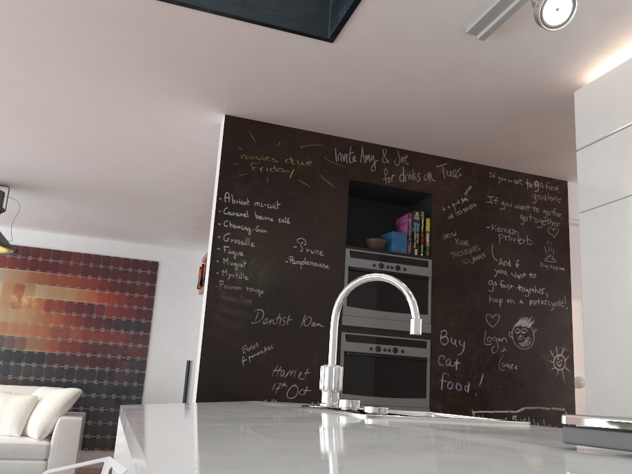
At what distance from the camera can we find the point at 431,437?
0.91 metres

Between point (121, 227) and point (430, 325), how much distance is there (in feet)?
12.9

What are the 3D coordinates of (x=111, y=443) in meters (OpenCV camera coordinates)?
(-2.23, 2.26, 6.68)

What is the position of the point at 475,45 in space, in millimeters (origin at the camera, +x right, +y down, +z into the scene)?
(718, -862, 2765)

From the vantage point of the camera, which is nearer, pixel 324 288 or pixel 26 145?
pixel 324 288

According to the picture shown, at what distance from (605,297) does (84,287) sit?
5.81m

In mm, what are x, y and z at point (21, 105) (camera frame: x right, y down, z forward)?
(-1759, -783, 3697)

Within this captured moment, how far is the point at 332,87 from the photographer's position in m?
3.22

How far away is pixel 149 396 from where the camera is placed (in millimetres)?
6916

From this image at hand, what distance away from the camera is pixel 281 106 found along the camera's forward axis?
3483 mm

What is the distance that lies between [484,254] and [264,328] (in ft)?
5.11

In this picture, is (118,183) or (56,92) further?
(118,183)

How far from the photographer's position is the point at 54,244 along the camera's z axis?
6.95 m

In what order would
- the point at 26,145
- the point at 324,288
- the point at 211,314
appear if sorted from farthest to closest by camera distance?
the point at 26,145
the point at 324,288
the point at 211,314

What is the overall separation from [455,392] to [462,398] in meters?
0.06

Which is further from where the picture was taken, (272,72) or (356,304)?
(356,304)

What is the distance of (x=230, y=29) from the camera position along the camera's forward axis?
2.76 m

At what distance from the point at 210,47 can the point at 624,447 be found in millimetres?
2652

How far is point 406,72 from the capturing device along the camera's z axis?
303cm

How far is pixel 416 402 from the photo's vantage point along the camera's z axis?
3.61m

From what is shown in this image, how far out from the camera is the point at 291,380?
3.42 meters

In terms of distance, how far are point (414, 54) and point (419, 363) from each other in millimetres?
1813

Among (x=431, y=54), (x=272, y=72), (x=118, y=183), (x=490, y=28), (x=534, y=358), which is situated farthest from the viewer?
(x=118, y=183)
